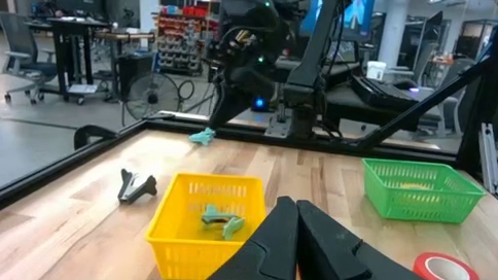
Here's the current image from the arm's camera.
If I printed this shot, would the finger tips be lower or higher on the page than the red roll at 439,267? higher
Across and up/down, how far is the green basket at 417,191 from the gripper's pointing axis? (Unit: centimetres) right 20.9 centimetres and down 15.9 centimetres
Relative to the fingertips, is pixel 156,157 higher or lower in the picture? higher
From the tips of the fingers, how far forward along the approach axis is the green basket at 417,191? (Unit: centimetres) 33.9 centimetres
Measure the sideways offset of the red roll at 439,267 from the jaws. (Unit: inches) right 7.3 inches
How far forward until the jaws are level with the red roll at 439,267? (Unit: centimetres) 21.0 centimetres
